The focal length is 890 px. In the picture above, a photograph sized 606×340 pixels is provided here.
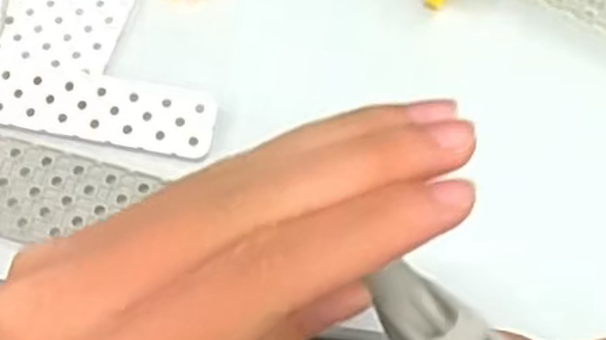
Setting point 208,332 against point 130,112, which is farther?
point 130,112

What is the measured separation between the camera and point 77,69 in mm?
337

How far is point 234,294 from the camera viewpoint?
0.545ft

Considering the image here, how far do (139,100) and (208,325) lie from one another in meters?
0.180

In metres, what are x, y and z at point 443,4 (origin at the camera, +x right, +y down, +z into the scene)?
(0.055, -0.066, 0.367)

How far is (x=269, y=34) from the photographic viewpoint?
355mm

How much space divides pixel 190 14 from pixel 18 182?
97mm

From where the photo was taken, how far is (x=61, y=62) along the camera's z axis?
0.337 metres

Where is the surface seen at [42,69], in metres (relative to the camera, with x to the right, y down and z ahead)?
(-0.100, -0.039, 0.334)

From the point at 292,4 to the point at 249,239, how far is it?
20.5cm

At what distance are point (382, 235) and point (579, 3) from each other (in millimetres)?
221

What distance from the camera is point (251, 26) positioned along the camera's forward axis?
0.355 meters

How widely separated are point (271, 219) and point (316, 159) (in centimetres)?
1.9

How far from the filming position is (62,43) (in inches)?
13.44

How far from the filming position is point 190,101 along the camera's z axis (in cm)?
33.4

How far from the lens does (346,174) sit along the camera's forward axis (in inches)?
7.23

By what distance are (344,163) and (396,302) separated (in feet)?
0.137

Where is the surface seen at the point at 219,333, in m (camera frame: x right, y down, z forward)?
(-0.016, 0.030, 0.165)

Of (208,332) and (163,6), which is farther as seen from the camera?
(163,6)

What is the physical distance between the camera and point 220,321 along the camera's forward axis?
165 millimetres
